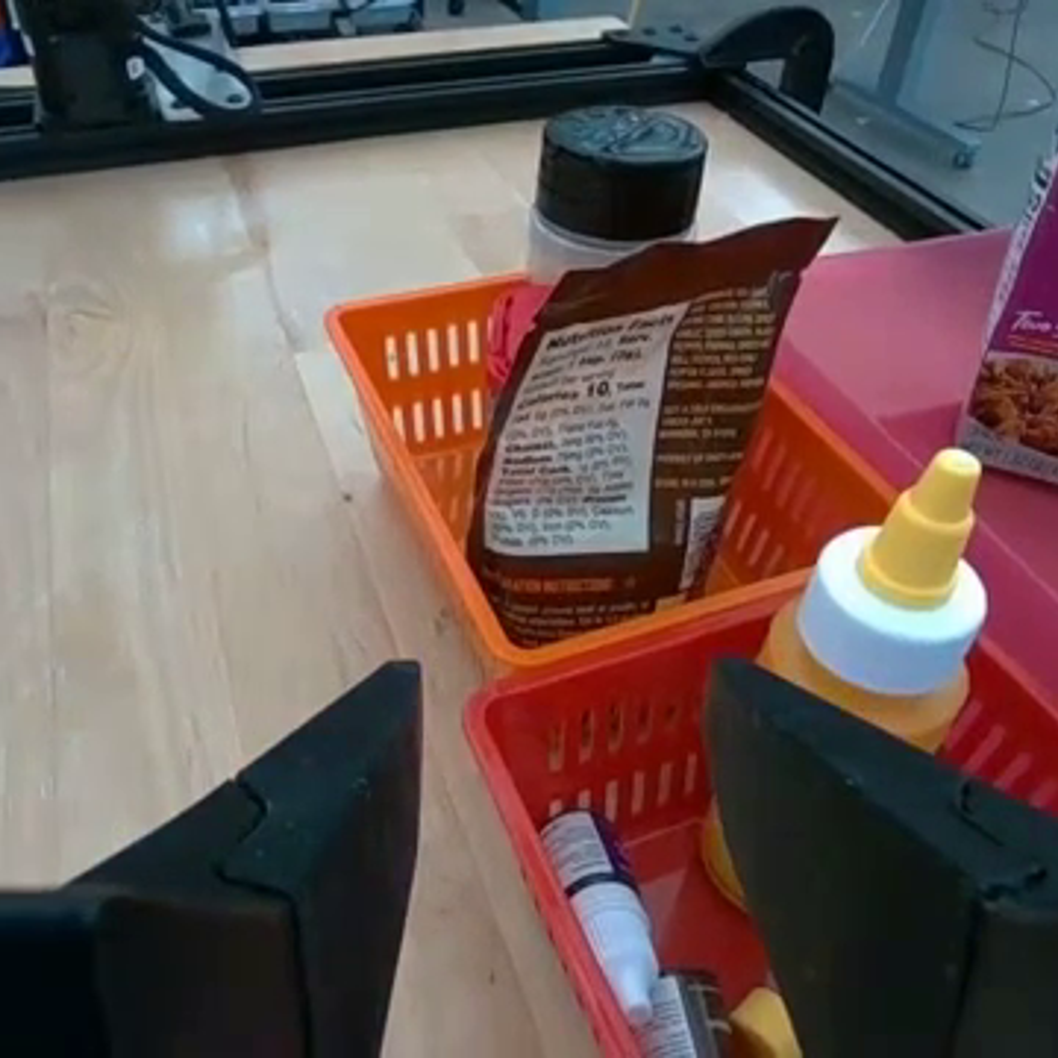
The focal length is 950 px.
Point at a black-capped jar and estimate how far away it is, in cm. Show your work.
Position in the image: (618, 180)
Edges: (533, 193), (697, 193)
Size in pixels = 697 - 533 = 164 px
Actual size ≈ 4.4 cm
Depth = focal length · actual size / size in pixels = 950 · 4.4 / 164 = 25.5 cm
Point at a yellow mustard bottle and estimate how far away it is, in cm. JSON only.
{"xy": [883, 662], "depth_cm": 15.0}
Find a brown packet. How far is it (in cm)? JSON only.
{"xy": [642, 412], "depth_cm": 21.1}
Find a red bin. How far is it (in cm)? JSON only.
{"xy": [653, 756], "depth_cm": 21.7}
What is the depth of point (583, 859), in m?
0.198
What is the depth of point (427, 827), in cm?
22.9
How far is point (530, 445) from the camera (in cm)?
20.6
